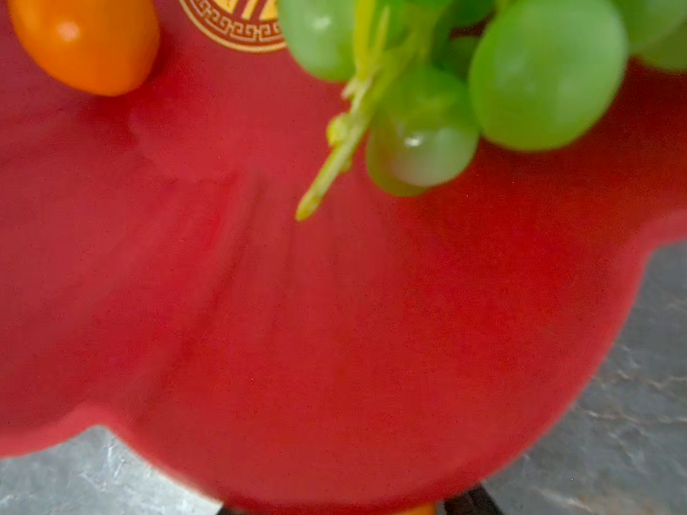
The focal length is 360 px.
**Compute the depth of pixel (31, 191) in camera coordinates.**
Approximately 9.9 cm

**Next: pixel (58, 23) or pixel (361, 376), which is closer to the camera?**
Pixel (361, 376)

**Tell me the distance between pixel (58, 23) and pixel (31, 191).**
Approximately 3.9 cm

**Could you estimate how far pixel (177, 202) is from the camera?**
Approximately 10.8 cm

